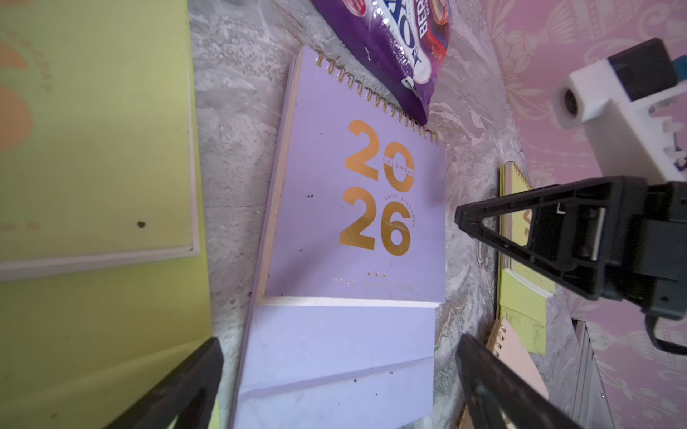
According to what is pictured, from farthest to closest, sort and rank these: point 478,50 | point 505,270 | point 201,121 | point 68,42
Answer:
1. point 478,50
2. point 505,270
3. point 201,121
4. point 68,42

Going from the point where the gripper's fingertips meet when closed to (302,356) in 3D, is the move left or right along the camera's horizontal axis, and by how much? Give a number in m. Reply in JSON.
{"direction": "left", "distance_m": 0.021}

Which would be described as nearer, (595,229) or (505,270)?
(595,229)

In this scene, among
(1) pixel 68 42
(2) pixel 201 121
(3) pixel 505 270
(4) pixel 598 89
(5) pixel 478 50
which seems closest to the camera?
(1) pixel 68 42

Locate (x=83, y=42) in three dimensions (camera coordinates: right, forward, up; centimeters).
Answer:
(-9.2, 8.5, 5.6)

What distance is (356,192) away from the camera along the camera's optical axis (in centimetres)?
15.4

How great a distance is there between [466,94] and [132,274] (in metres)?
0.352

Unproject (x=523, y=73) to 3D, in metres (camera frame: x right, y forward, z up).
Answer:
(0.323, 0.425, 0.228)

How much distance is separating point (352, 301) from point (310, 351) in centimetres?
3.4

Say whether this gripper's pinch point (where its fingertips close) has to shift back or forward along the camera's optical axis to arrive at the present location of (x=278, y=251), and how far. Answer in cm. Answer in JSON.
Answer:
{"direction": "forward", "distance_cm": 2.3}

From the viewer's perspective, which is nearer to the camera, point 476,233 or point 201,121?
point 201,121

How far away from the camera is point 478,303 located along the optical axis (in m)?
0.254

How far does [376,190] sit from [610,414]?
793 mm

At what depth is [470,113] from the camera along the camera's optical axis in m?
0.300

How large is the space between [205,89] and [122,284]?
0.293ft

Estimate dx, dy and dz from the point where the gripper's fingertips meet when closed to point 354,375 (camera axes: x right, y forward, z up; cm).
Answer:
(0.8, 5.1, -4.4)

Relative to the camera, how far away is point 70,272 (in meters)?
0.081

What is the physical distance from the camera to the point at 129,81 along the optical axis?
9.1 cm

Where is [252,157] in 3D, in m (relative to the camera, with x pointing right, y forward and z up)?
(-0.048, 0.131, 0.027)

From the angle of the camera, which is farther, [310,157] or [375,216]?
[375,216]

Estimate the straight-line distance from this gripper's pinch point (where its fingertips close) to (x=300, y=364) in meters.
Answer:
0.046

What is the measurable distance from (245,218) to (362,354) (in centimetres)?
10.6

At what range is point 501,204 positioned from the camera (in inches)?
6.43

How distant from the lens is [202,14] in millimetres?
124

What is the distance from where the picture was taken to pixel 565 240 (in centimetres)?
14.8

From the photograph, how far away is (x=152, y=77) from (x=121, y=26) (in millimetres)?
19

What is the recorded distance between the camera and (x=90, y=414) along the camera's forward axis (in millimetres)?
83
